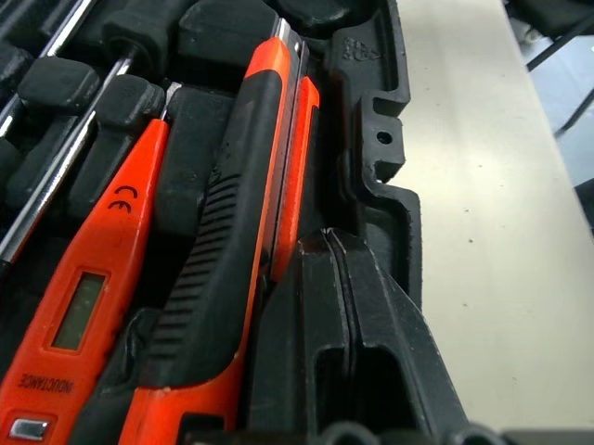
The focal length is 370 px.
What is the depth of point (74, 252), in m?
0.083
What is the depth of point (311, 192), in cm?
10.7
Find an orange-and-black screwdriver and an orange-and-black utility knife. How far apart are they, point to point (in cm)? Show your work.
Orange-and-black screwdriver: pixel (60, 357), depth ≈ 7.3 cm
Orange-and-black utility knife: pixel (209, 380), depth ≈ 6.1 cm
Difference in the image plane ≈ 3.3 cm
Depth difference = 7.3 - 6.1 = 1.2 cm
Total distance = √(difference in the image plane² + depth difference²) = √(3.3² + 1.2²) = 3.5 cm
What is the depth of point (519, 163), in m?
0.150
